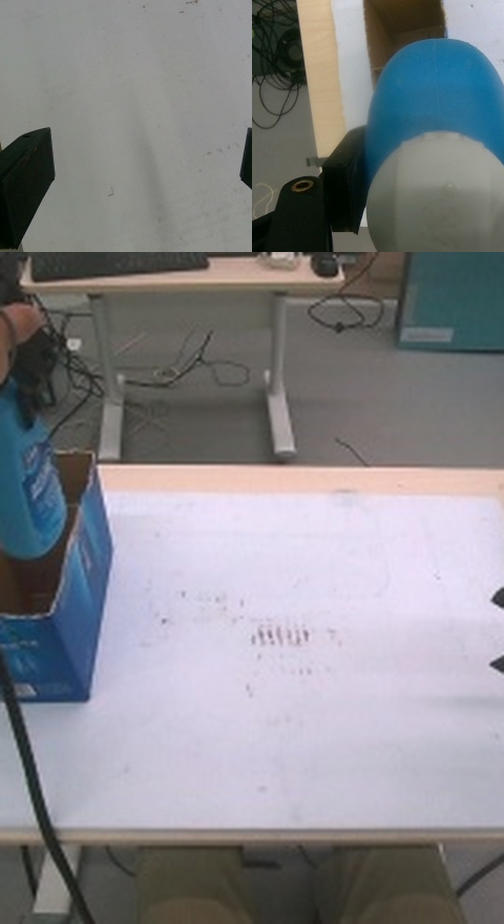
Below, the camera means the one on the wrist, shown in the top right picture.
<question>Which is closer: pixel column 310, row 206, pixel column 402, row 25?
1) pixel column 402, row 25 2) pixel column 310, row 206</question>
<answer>2</answer>
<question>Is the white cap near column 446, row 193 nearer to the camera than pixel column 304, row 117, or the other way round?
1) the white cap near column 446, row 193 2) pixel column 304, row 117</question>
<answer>1</answer>
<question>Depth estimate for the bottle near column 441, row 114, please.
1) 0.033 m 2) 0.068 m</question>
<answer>2</answer>
